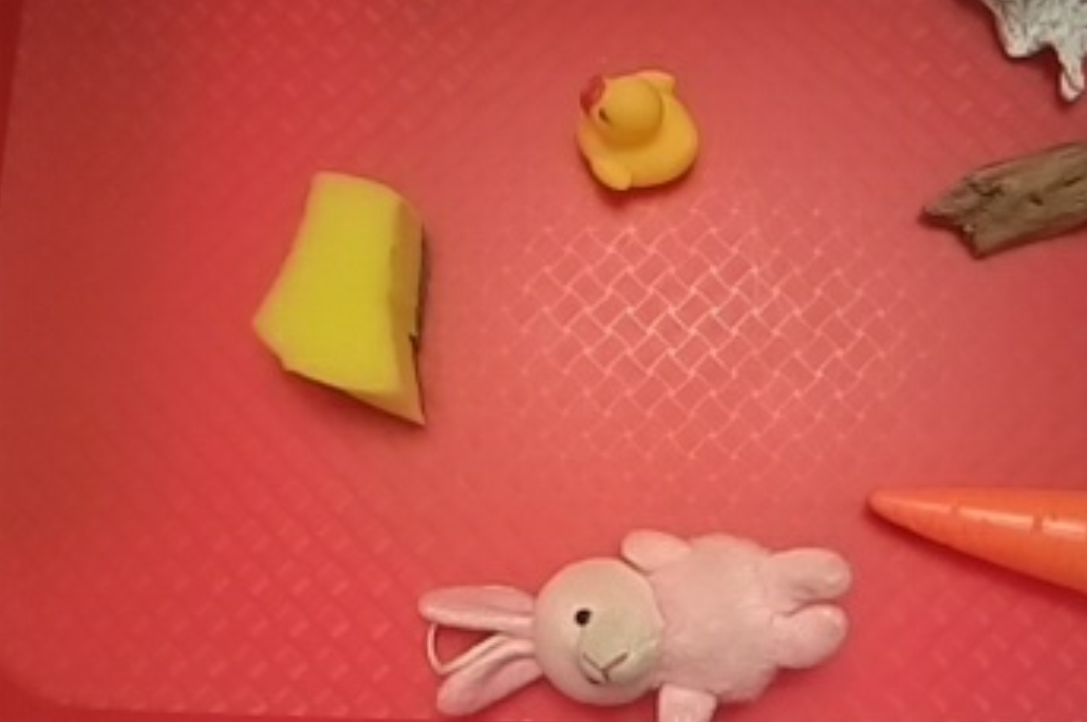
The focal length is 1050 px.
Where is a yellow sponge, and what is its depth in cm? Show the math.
Position in the image: (350, 292)
Opposite edges: (331, 387), (409, 203)
Size in the image = √((409 - 331)² + (387 - 203)²) = 200 px
Actual size ≈ 5.2 cm
Depth = focal length × actual size / size in the image = 1050 × 5.2 / 200 = 27.3 cm
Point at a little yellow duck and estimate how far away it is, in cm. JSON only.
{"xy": [635, 134], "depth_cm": 28.2}
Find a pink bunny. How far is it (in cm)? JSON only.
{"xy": [654, 625], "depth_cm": 25.7}
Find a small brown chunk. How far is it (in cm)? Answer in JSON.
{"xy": [1041, 194], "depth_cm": 28.5}
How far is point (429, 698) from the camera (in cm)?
28.5
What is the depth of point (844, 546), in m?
0.287
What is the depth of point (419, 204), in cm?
29.9
